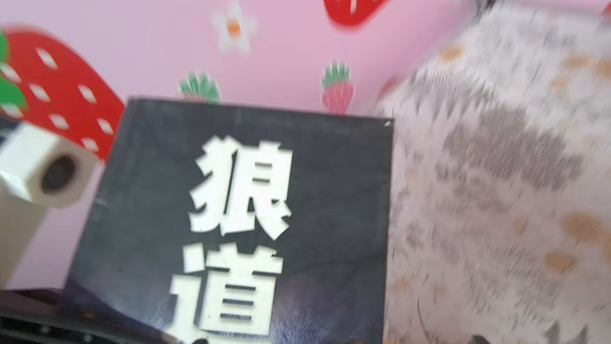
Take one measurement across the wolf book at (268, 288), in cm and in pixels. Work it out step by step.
True size ≈ 14.0 cm
Edge pixels: (68, 278), (384, 294)
Apparent size = √((384 - 68)² + (294 - 278)²) = 316 px
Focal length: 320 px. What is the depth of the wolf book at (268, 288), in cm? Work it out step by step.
Distance = focal length · true size / apparent size = 320 · 14.0 / 316 = 14.2 cm
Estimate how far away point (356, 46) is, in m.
0.541
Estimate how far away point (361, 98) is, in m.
0.595
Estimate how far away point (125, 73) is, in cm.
41.7
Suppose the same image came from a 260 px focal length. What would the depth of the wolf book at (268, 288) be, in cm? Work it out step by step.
Distance = focal length · true size / apparent size = 260 · 14.0 / 316 = 11.5 cm
